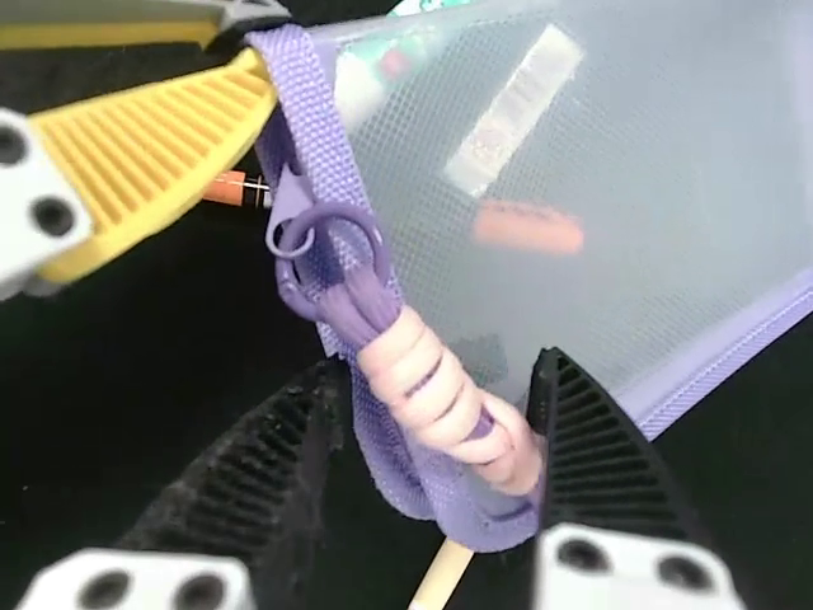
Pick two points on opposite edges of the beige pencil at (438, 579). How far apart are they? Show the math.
True size ≈ 1.2 cm
Opposite edges: (427, 573), (455, 588)
Size in the image = √((455 − 427)² + (588 − 573)²) = 32 px
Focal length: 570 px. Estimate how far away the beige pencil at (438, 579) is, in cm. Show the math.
Depth = focal length × true size ÷ size in the image = 570 × 1.2 ÷ 32 = 21.4 cm
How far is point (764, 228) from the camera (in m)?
0.23
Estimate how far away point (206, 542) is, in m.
0.08
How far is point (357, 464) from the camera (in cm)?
20.6
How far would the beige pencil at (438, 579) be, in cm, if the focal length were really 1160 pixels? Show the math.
Depth = focal length × true size ÷ size in the image = 1160 × 1.2 ÷ 32 = 43.5 cm
